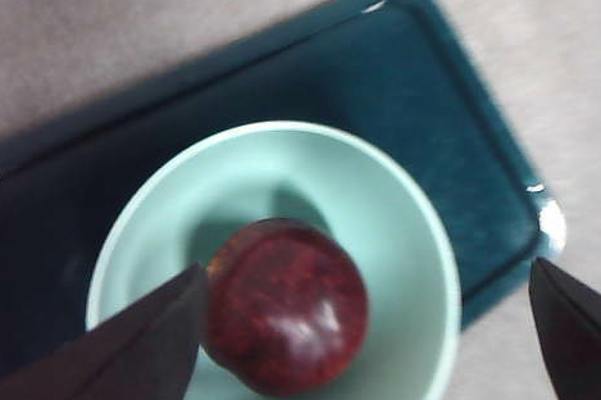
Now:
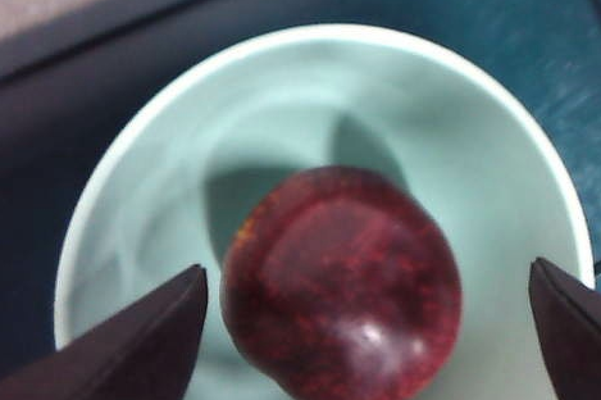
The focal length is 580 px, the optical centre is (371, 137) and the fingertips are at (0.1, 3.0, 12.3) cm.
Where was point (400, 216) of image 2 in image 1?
[323, 249]
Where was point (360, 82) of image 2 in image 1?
[293, 158]
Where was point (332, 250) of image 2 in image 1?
[276, 273]
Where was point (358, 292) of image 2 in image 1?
[295, 300]
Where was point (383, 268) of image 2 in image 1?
[312, 283]
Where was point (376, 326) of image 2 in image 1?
[308, 323]
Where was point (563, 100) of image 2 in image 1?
[445, 165]
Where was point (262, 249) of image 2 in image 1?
[227, 275]
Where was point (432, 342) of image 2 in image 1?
[348, 334]
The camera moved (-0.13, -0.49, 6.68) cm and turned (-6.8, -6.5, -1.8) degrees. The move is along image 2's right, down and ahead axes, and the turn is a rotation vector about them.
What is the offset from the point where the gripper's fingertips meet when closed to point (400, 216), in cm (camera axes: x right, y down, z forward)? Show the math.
Match in image 1: (323, 249)
Lens distortion: small
Corrected for the turn = (323, 249) rotated by (6.8, 6.5, 1.8) degrees = (387, 178)
Parallax in y = 178 - 216 = -38 px
Pixels from centre = 178 - 137 = 41 px
Depth = (focal length · move down - pixels from centre · move ahead) / parallax = (580 · (-0.49) - 41 · 6.68) / (-38) = (-284.2 - 273.88) / (-38) = -558.08 / (-38) = 14.7 cm
Right of the camera = (x - centre x) · depth / focal length = (400 - 371) · 14.7 / 580 = 0.7 cm
Down from the camera = (y - centre y) · depth / focal length = (216 - 137) · 14.7 / 580 = 2.0 cm
Offset = (right, down, depth) - fingertips = (0.7, 2.0, 14.7) - (0.1, 3.0, 12.3) = (0.6, -1.0, 2.4) cm
Is that point where the fingertips would close? no
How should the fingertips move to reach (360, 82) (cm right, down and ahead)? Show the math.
Match in image 1: (293, 158)
Lens distortion: small
Corrected for the turn = (293, 158) rotated by (6.8, 6.5, 1.8) degrees = (360, 88)
Parallax in y = 88 - 82 = 6 px, too small to triangulate
Depth ≈ 16.8 cm
Right of the camera = (x - centre x) · depth / focal length = (360 - 371) · 16.8 / 580 = -0.3 cm
Down from the camera = (y - centre y) · depth / focal length = (82 - 137) · 16.8 / 580 = -1.6 cm
Offset = (right, down, depth) - fingertips = (-0.3, -1.6, 16.8) - (0.1, 3.0, 12.3) = (-0.4, -4.6, 4.5) cm
Is that point where the fingertips would close? no
